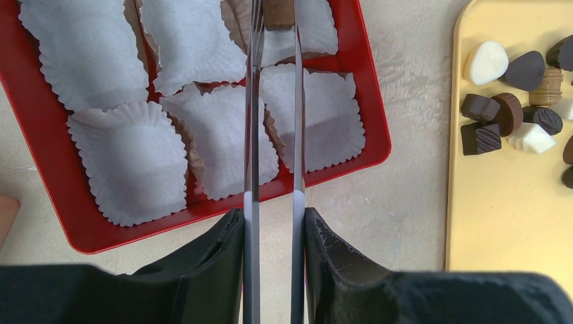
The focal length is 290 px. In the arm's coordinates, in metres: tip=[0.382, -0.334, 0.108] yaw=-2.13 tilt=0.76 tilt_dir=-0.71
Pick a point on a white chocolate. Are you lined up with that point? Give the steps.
White chocolate: at (530, 138)
Where the gripper would land if lowered vertically: (270, 201)
Gap right in the picture ≈ 0.214 m
Gap up in the picture ≈ 0.041 m
Picture right, in the arm's axes = (cos(yaw), sin(yaw)) = (cos(-2.13), sin(-2.13)) = (-0.531, -0.848)
Picture up, in the arm's axes = (-sin(yaw), cos(yaw)) = (0.848, -0.531)
Move = gap right × picture right + gap up × picture up = 0.214 × (-0.531, -0.848) + 0.041 × (0.848, -0.531) = (-0.079, -0.203) m
Goal = tip + move = (0.382, -0.334) + (-0.079, -0.203) = (0.303, -0.537) m
Distance to move = √((-0.079)² + (-0.203)²) = 0.218 m
Lined up (within 0.02 m)? 0.218 ≥ 0.02, so no
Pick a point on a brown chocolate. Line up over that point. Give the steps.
Brown chocolate: at (508, 118)
Where the gripper would land if lowered vertically: (270, 201)
Gap right in the picture ≈ 0.196 m
Gap up in the picture ≈ 0.057 m
Picture right, in the arm's axes = (cos(yaw), sin(yaw)) = (cos(-2.13), sin(-2.13)) = (-0.531, -0.848)
Picture up, in the arm's axes = (-sin(yaw), cos(yaw)) = (0.848, -0.531)
Move = gap right × picture right + gap up × picture up = 0.196 × (-0.531, -0.848) + 0.057 × (0.848, -0.531) = (-0.056, -0.196) m
Goal = tip + move = (0.382, -0.334) + (-0.056, -0.196) = (0.326, -0.530) m
Distance to move = √((-0.056)² + (-0.196)²) = 0.204 m
Lined up already (within 0.02 m)? 0.204 ≥ 0.02, so no
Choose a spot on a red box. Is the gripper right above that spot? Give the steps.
Red box: at (94, 235)
Where the gripper would land if lowered vertically: (270, 201)
Gap right in the picture ≈ -0.109 m
Gap up in the picture ≈ -0.022 m
Picture right, in the arm's axes = (cos(yaw), sin(yaw)) = (cos(-2.13), sin(-2.13)) = (-0.531, -0.848)
Picture up, in the arm's axes = (-sin(yaw), cos(yaw)) = (0.848, -0.531)
Move = gap right × picture right + gap up × picture up = -0.109 × (-0.531, -0.848) + (-0.022) × (0.848, -0.531) = (0.039, 0.104) m
Goal = tip + move = (0.382, -0.334) + (0.039, 0.104) = (0.421, -0.230) m
Distance to move = √(0.039² + 0.104²) = 0.111 m
Lined up (within 0.02 m)? 0.111 ≥ 0.02, so no
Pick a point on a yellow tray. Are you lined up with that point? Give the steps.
Yellow tray: at (510, 208)
Where the gripper would land if lowered vertically: (270, 201)
Gap right in the picture ≈ 0.230 m
Gap up in the picture ≈ -0.025 m
Picture right, in the arm's axes = (cos(yaw), sin(yaw)) = (cos(-2.13), sin(-2.13)) = (-0.531, -0.848)
Picture up, in the arm's axes = (-sin(yaw), cos(yaw)) = (0.848, -0.531)
Move = gap right × picture right + gap up × picture up = 0.230 × (-0.531, -0.848) + (-0.025) × (0.848, -0.531) = (-0.143, -0.182) m
Goal = tip + move = (0.382, -0.334) + (-0.143, -0.182) = (0.239, -0.516) m
Distance to move = √((-0.143)² + (-0.182)²) = 0.231 m
Lined up (within 0.02 m)? 0.231 ≥ 0.02, so no
